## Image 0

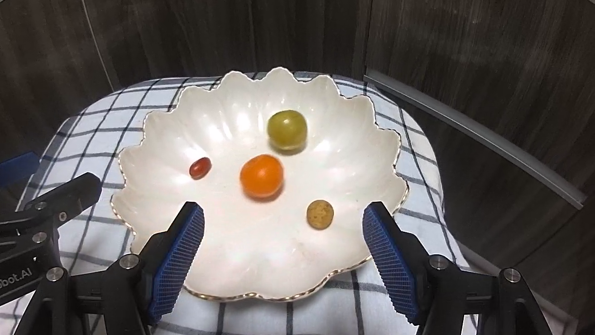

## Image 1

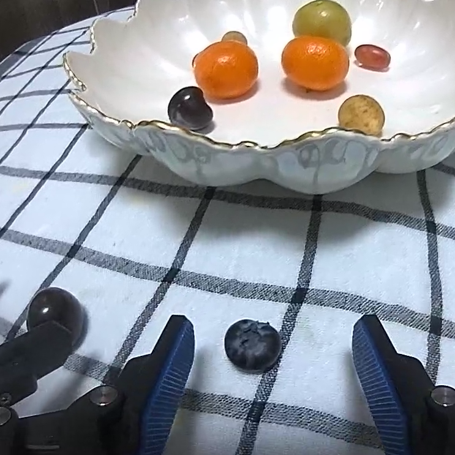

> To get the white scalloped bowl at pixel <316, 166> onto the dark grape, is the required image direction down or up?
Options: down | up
down
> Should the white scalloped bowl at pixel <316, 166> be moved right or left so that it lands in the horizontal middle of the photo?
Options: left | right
left
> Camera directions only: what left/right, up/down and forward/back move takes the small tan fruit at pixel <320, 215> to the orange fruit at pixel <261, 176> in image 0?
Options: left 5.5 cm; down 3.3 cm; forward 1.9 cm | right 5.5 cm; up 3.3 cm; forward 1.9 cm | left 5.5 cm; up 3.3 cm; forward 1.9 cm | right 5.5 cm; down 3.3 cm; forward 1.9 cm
left 5.5 cm; up 3.3 cm; forward 1.9 cm
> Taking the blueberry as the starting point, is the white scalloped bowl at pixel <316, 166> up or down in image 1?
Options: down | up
up
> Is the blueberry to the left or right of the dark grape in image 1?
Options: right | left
right
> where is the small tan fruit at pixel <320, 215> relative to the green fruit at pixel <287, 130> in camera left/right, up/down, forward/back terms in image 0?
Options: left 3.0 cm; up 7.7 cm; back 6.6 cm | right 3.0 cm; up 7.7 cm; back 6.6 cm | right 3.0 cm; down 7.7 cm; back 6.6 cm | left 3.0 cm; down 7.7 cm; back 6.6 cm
right 3.0 cm; down 7.7 cm; back 6.6 cm
